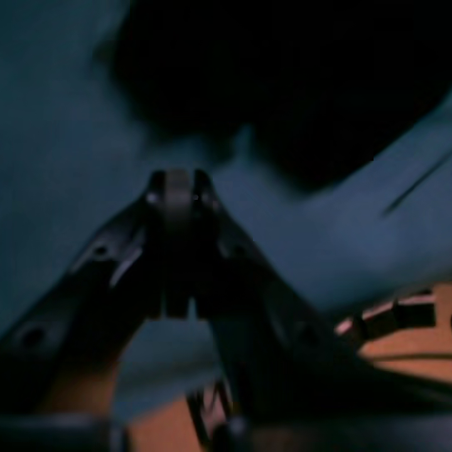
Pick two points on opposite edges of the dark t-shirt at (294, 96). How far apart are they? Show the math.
Real size ≈ 26.7 cm
Edges: (129, 96), (444, 96)
Size in the image = 444 - 129 = 315 px
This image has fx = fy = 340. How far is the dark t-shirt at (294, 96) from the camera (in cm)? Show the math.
Distance = focal length * real size / size in the image = 340 * 26.7 / 315 = 28.8 cm
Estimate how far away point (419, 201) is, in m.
0.263
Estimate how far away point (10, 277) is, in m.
0.224
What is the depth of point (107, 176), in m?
0.246
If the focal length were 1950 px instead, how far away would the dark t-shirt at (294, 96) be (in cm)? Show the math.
Distance = focal length * real size / size in the image = 1950 * 26.7 / 315 = 165.3 cm
